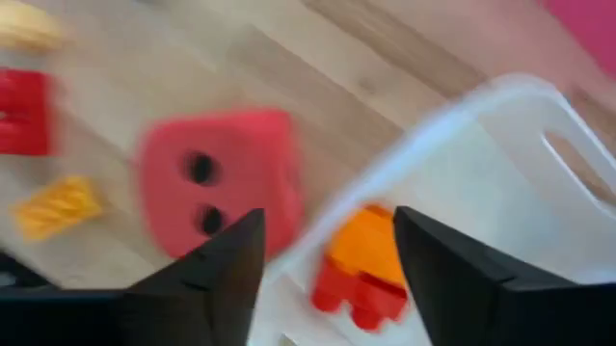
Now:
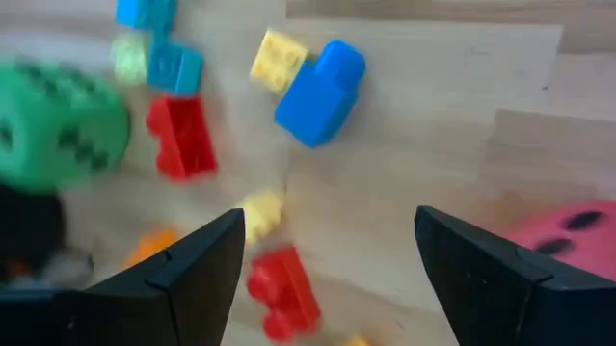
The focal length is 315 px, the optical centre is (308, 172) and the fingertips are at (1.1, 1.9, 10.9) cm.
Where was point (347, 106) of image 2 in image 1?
out of view
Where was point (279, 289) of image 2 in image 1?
[14, 96]
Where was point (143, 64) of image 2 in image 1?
out of view
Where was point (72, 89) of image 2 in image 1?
out of view
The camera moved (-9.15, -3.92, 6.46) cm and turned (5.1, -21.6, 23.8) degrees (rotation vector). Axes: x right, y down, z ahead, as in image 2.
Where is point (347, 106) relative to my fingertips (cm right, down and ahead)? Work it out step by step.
Same point in image 1: out of view, so can't triangulate
Depth ~ 19.0 cm
Right of the camera = (x - centre x) * depth / focal length = (347 - 308) * 19.0 / 315 = 2.4 cm
Down from the camera = (y - centre y) * depth / focal length = (106 - 172) * 19.0 / 315 = -4.0 cm
Offset = (right, down, depth) - fingertips = (2.4, -4.0, 19.0) - (1.1, 1.9, 10.9) = (1.3, -5.9, 8.1) cm
Is that point where the fingertips would close? no
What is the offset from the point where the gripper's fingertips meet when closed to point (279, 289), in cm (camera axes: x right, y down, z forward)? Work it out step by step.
Same point in image 1: (14, 96)
Lens distortion: small
Without the rotation = (14, 96) rotated by (-5.1, 21.6, -23.8) degrees = (184, 214)
Disparity in x = 184 - 279 = -95 px
Pixels from centre = 184 - 308 = -124 px
Depth = (focal length * move right - pixels from centre * move ahead) / disparity = (315 * (-9.15) - (-124) * 6.46) / (-95) = (-2882.25 - (-801.04)) / (-95) = -2081.21 / (-95) = 21.9 cm
Right of the camera = (x - centre x) * depth / focal length = (279 - 308) * 21.9 / 315 = -2.0 cm
Down from the camera = (y - centre y) * depth / focal length = (289 - 172) * 21.9 / 315 = 8.1 cm
Offset = (right, down, depth) - fingertips = (-2.0, 8.1, 21.9) - (1.1, 1.9, 10.9) = (-3.1, 6.2, 11.0) cm
Is that point where the fingertips would close? no
